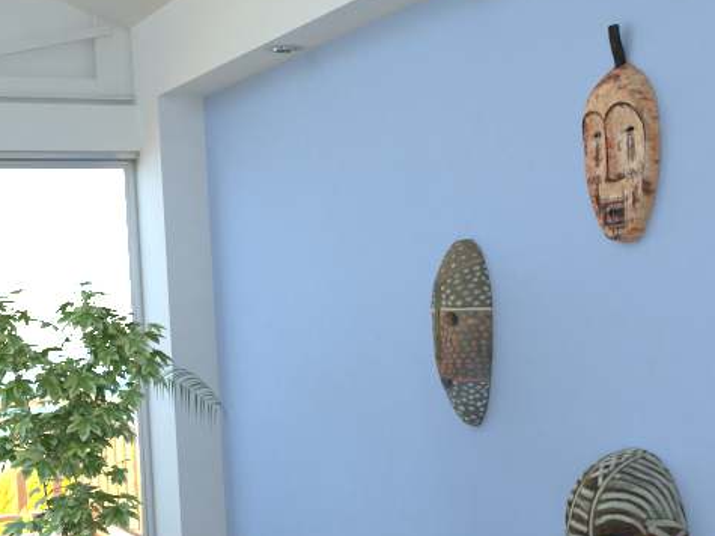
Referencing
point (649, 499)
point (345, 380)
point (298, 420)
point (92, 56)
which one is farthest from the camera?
point (92, 56)

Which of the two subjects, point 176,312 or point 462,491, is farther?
point 176,312

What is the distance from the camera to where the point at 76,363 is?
386cm

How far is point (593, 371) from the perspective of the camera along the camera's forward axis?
3.28 meters

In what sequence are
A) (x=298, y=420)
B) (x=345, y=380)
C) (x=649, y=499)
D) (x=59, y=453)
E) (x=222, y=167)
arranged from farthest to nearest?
(x=222, y=167)
(x=298, y=420)
(x=345, y=380)
(x=59, y=453)
(x=649, y=499)

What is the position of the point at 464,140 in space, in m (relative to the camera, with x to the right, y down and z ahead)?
(0.31, -0.36, 3.82)

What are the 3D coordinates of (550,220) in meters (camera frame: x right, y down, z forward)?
(0.50, -0.12, 3.43)

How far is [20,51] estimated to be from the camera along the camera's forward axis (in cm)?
594

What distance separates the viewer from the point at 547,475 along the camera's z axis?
11.4 feet

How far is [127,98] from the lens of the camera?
239 inches

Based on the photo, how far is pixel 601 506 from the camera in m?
2.99

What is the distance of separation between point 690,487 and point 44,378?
1.86 meters

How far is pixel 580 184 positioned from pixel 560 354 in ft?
1.46

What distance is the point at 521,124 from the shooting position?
3.54 metres

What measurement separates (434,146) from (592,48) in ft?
2.78

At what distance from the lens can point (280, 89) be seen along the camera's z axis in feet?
16.6

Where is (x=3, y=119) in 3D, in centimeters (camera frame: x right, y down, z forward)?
(-149, -62, 583)

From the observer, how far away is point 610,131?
3086mm

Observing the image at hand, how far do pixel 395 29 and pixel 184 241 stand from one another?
6.41 feet

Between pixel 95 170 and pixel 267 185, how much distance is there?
1197 mm

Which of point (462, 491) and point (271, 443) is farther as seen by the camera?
point (271, 443)

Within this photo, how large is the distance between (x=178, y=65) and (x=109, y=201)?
34.9 inches

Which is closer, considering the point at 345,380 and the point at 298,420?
the point at 345,380
